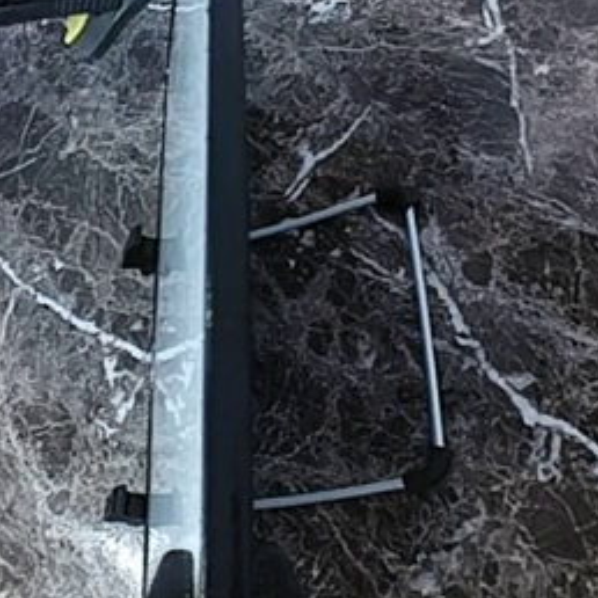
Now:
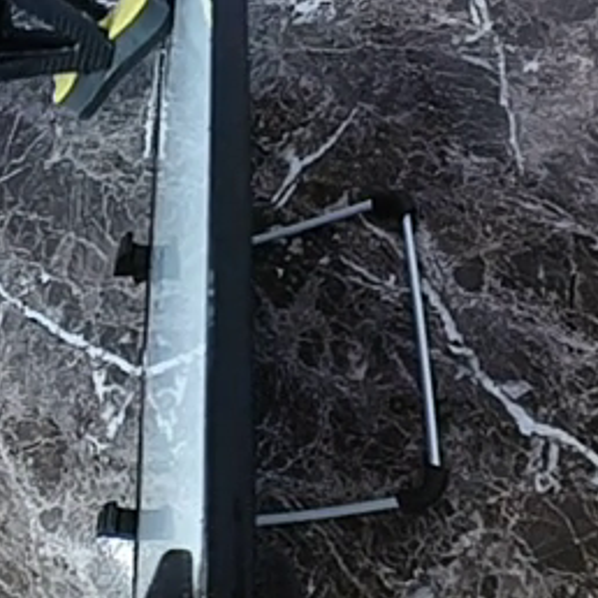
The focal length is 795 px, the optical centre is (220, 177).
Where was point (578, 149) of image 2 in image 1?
[585, 150]
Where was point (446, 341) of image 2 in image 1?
[453, 333]
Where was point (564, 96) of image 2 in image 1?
[573, 98]
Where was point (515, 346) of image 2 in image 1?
[520, 339]
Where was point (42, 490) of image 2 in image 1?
[50, 473]
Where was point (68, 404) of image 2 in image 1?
[78, 389]
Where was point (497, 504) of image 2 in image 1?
[500, 491]
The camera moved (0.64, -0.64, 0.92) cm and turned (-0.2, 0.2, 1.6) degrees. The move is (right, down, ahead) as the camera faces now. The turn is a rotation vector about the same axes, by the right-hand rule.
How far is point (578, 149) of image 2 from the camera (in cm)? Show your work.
Same point in image 1: (585, 150)
Lens distortion: too large to triangulate
Estimated depth ≈ 34.8 cm
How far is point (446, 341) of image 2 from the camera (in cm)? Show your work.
Same point in image 1: (453, 333)
Lens distortion: too large to triangulate
Estimated depth ≈ 33.9 cm
